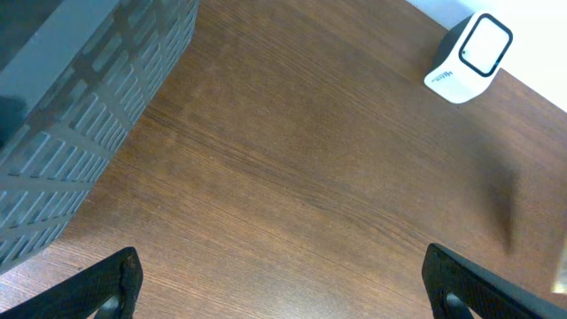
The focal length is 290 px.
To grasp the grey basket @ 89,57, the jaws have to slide left.
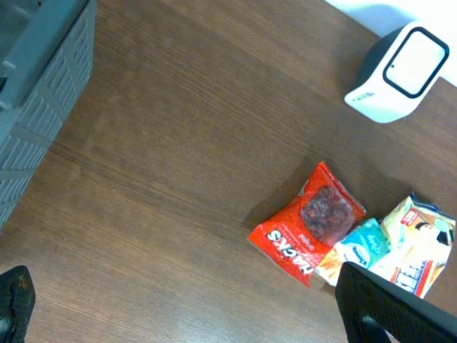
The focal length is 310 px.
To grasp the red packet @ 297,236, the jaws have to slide right.
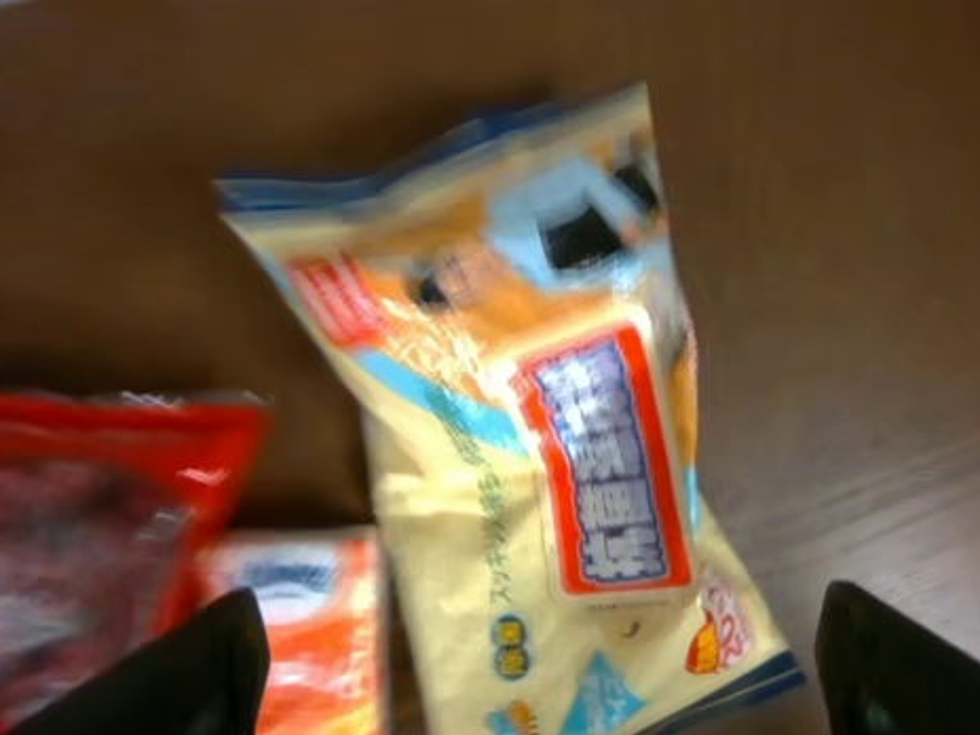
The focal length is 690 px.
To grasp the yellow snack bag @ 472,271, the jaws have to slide left.
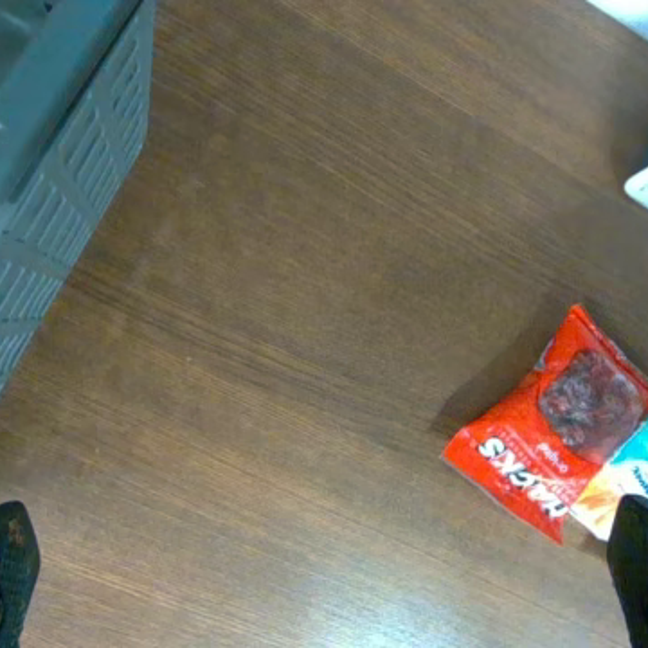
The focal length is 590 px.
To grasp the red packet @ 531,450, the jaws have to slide right.
